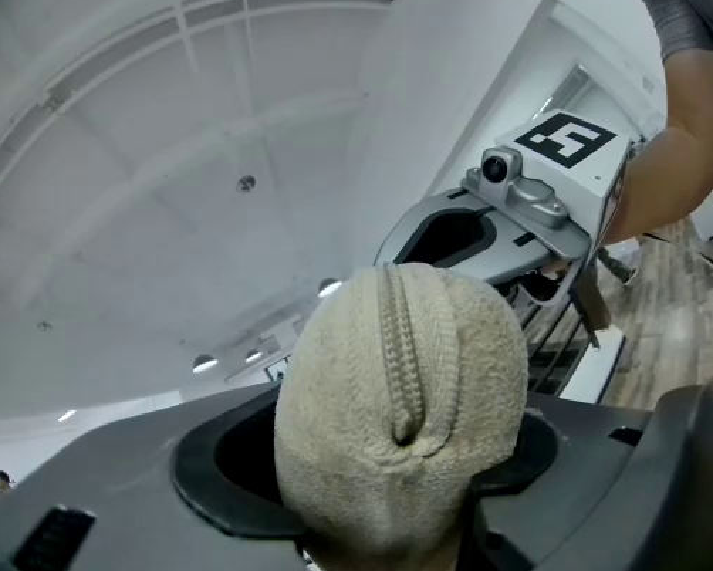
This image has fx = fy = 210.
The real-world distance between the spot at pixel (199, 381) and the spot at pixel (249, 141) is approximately 7.01 m.
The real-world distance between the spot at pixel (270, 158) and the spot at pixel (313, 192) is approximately 1.03 m.
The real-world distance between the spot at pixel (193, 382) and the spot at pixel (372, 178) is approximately 7.28 m.
